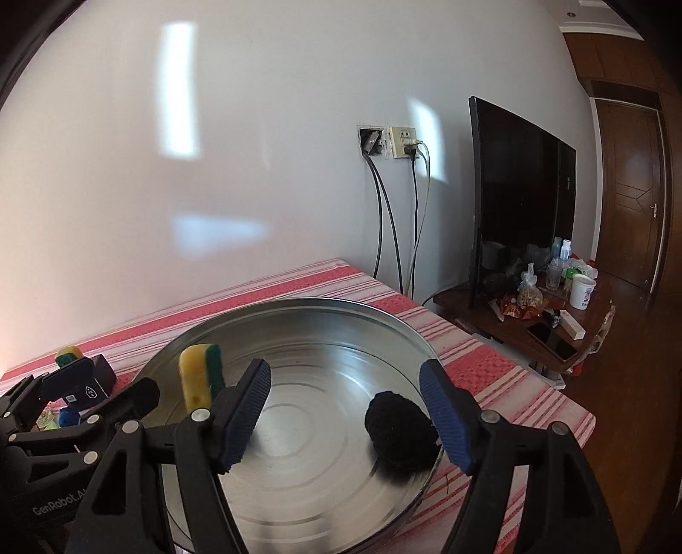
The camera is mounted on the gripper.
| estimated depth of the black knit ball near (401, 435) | 14.8 centimetres |
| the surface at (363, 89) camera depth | 47.3 centimetres |
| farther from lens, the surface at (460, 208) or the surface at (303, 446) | the surface at (460, 208) |
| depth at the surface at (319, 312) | 28.3 centimetres |
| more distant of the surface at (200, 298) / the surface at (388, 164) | the surface at (388, 164) |
